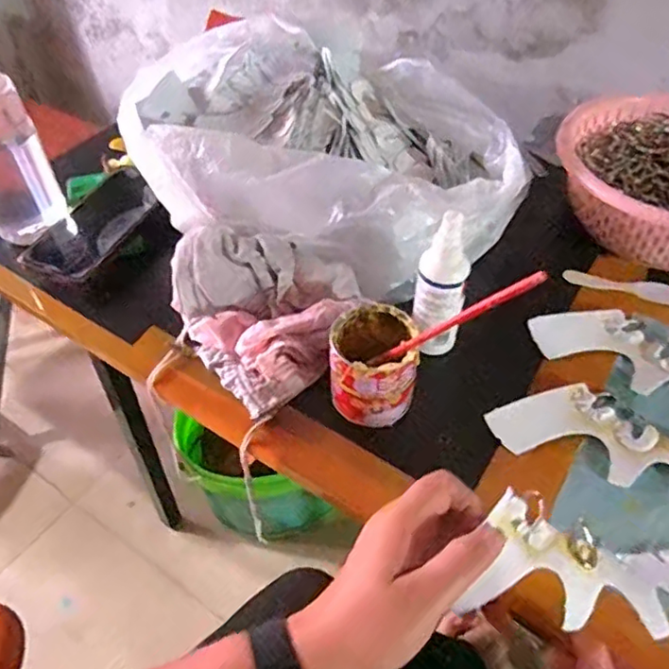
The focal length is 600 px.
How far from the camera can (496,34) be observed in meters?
0.745

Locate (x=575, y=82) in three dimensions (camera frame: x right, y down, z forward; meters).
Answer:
(0.297, -0.310, 0.748)

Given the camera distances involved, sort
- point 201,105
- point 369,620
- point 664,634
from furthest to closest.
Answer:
point 201,105, point 664,634, point 369,620

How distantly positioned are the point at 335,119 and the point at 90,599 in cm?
94.5

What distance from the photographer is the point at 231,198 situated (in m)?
0.517

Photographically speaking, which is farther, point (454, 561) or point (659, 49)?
point (659, 49)

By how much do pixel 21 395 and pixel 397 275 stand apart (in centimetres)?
112.7

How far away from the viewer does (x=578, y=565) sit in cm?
36.0

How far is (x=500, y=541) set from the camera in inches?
13.01

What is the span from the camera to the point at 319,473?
448 mm

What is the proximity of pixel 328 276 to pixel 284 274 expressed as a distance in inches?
1.50

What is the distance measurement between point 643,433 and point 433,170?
0.973ft

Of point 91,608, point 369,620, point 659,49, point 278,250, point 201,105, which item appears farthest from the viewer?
point 91,608

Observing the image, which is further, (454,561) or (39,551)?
(39,551)

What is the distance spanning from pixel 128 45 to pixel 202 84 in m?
0.707

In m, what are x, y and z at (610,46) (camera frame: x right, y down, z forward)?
(0.324, -0.338, 0.712)

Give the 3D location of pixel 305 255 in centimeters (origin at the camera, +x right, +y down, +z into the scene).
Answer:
(-2.4, -6.5, 49.4)

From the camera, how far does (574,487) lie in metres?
0.429

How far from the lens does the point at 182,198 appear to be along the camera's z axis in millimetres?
527

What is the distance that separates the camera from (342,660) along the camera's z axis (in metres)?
0.302

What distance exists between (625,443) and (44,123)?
1.081 meters

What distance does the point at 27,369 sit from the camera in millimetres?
1398

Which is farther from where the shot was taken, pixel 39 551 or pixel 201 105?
pixel 39 551
